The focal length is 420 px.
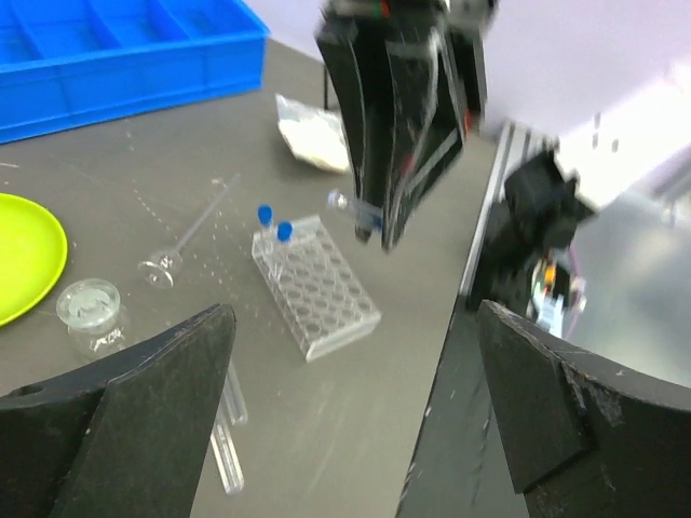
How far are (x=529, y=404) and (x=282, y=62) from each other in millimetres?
679

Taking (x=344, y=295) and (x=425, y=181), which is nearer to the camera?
(x=425, y=181)

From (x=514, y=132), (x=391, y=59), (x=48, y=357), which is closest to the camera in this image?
(x=391, y=59)

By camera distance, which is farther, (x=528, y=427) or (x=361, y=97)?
(x=361, y=97)

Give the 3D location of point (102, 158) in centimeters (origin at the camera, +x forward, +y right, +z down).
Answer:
(47.2, -28.1, -11.5)

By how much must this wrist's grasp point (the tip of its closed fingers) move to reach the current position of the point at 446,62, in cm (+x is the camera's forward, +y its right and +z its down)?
(4.1, 4.2, -10.9)

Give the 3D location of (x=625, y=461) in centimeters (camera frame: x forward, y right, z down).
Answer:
(6.6, 4.4, 3.2)

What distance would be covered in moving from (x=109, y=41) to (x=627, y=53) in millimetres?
715

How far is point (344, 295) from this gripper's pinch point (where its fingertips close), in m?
0.263

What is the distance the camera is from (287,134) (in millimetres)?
521

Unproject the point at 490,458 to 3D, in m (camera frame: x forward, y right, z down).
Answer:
(0.384, 0.128, 0.182)

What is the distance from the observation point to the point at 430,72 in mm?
184

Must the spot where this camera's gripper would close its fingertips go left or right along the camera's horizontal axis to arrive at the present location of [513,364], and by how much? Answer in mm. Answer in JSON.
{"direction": "right", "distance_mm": 43}

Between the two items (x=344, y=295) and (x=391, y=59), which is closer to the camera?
(x=391, y=59)

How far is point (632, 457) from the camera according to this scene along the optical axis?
0.212ft

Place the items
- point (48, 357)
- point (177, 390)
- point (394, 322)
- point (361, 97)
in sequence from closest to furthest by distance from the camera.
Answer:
point (177, 390) < point (361, 97) < point (48, 357) < point (394, 322)

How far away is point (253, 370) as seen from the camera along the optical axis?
380mm

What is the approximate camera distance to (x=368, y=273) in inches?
18.64

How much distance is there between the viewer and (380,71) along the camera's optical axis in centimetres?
21.3

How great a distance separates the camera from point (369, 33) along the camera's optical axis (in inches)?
7.71

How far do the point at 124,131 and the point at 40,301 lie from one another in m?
0.235

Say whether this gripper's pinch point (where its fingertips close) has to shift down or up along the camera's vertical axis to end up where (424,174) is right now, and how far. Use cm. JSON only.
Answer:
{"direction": "up", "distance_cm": 7.0}

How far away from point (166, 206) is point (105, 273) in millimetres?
99

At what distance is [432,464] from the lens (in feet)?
1.213

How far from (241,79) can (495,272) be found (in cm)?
42.3

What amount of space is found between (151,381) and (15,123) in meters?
0.496

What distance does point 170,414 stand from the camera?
0.100 metres
